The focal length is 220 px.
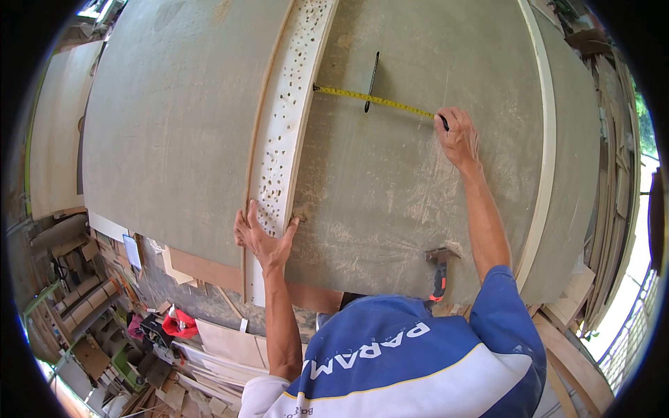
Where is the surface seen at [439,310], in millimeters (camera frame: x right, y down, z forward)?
(790, 681, 1405)

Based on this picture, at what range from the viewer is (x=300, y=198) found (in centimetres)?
48.4

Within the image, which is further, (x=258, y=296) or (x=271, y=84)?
(x=258, y=296)

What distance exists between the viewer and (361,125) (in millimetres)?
430

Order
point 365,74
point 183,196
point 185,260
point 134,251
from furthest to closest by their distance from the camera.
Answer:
point 134,251, point 185,260, point 183,196, point 365,74

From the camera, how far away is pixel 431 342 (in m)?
0.246

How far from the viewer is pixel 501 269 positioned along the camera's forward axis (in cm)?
29.5

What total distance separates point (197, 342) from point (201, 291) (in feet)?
2.441

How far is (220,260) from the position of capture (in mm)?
541

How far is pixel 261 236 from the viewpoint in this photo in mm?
441

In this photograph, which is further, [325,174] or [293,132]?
[325,174]

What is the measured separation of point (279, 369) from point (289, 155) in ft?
1.477

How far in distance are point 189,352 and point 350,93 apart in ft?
9.598

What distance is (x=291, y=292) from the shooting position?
56.2cm

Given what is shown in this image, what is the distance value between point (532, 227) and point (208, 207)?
3.161 feet

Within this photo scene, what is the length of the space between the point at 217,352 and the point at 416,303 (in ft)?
7.592

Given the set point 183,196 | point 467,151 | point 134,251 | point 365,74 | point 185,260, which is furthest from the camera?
point 134,251

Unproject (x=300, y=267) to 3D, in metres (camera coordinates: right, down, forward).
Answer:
(-0.090, 0.117, 0.533)

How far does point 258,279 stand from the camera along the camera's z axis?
52.9 centimetres

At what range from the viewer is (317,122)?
1.409ft

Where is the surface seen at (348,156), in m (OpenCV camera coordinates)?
(0.026, -0.140, 0.450)

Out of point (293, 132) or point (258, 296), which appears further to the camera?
point (258, 296)

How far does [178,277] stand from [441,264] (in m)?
1.880
